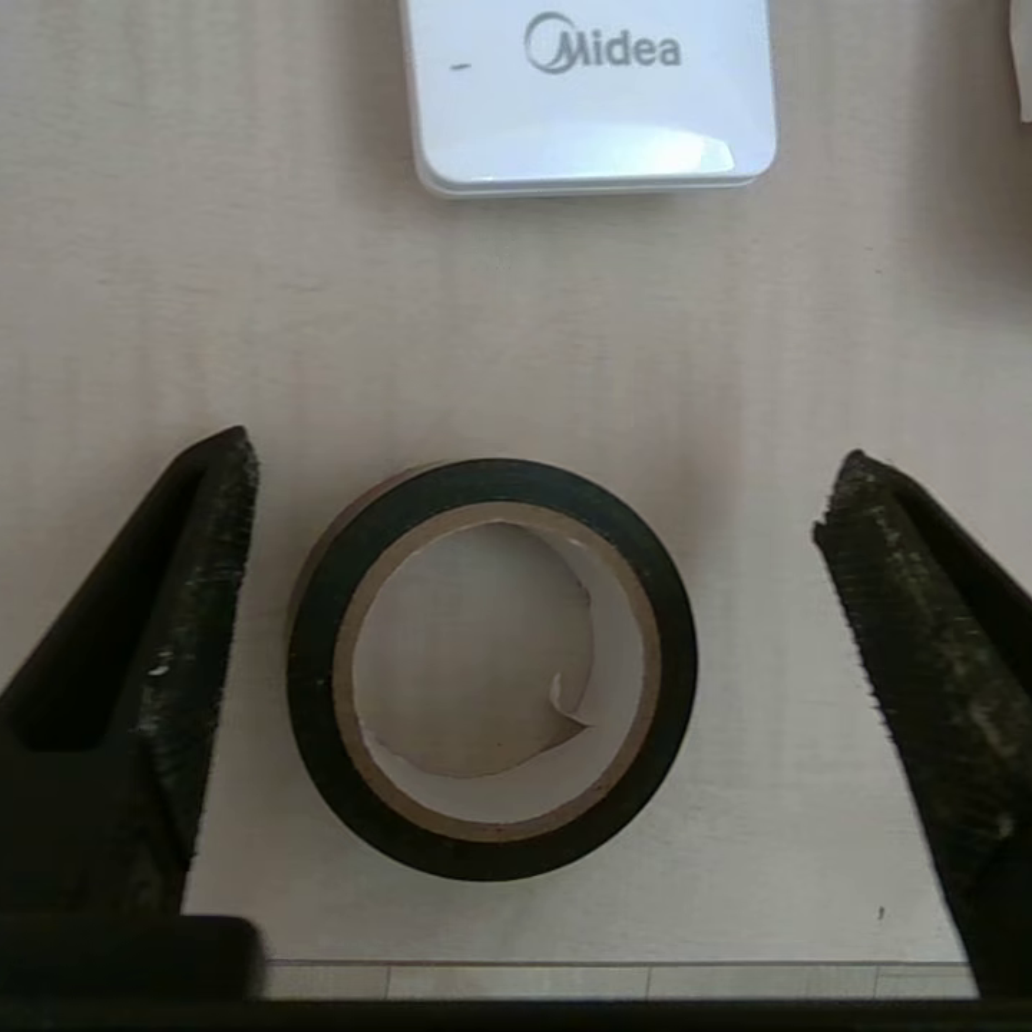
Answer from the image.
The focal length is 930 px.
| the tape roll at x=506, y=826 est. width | 6 cm. |
